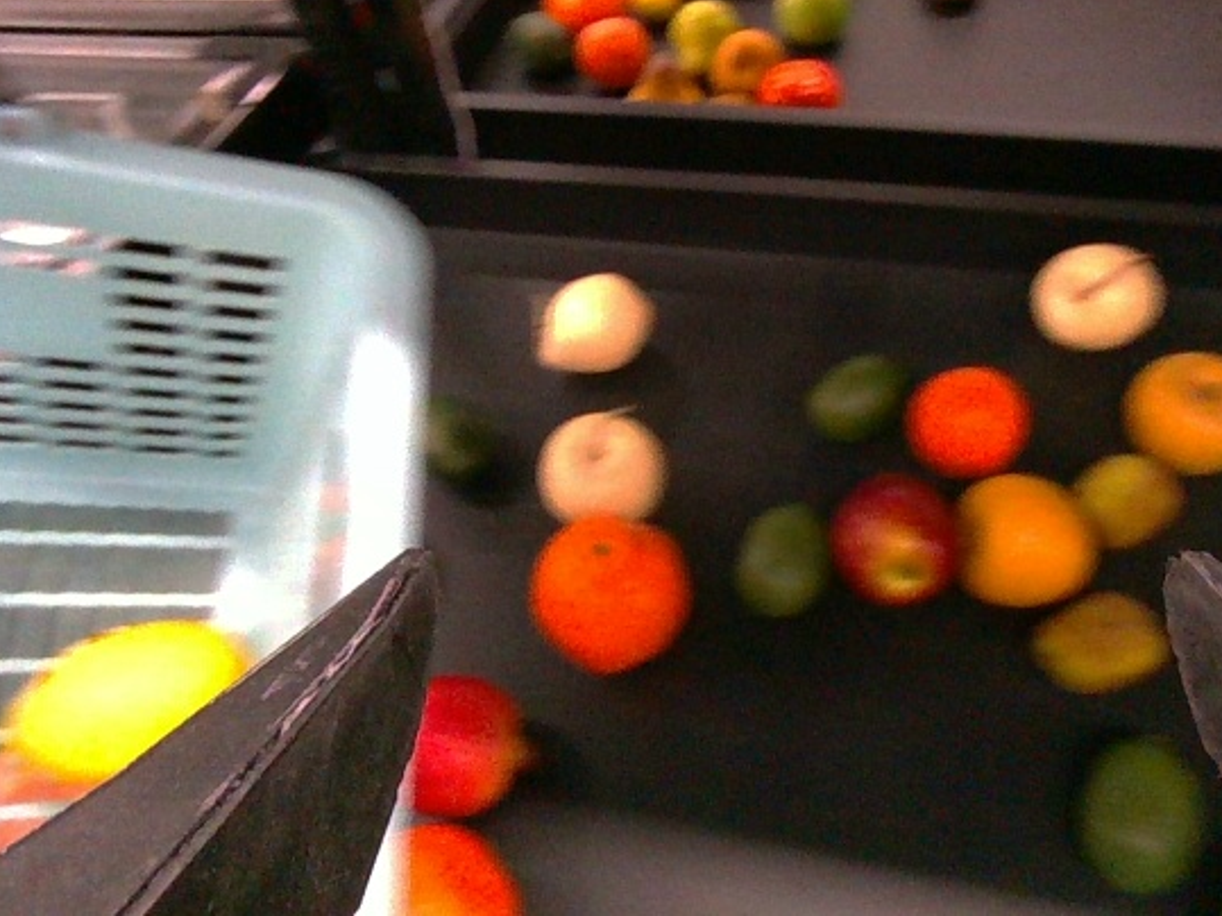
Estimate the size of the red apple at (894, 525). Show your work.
Real span ≈ 8.5 cm
Opposite edges: (894, 475), (894, 604)
Span in pixels = 604 - 475 = 129 px
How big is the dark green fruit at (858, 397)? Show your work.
Real span ≈ 8.5 cm
Opposite edges: (814, 427), (903, 368)
Span in pixels = sqrt((903 - 814)^2 + (427 - 368)^2) = 107 px
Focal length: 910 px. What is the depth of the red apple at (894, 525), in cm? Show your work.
Distance = focal length * real span / span in pixels = 910 * 8.5 / 129 = 60.0 cm
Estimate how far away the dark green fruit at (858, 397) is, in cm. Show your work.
Distance = focal length * real span / span in pixels = 910 * 8.5 / 107 = 72.3 cm
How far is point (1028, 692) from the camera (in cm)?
57.2
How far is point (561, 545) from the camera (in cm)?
57.3
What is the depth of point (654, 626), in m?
0.561
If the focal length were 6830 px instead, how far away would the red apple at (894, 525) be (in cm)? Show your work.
Distance = focal length * real span / span in pixels = 6830 * 8.5 / 129 = 450.0 cm
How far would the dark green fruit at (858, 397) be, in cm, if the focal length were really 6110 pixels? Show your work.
Distance = focal length * real span / span in pixels = 6110 * 8.5 / 107 = 485.4 cm
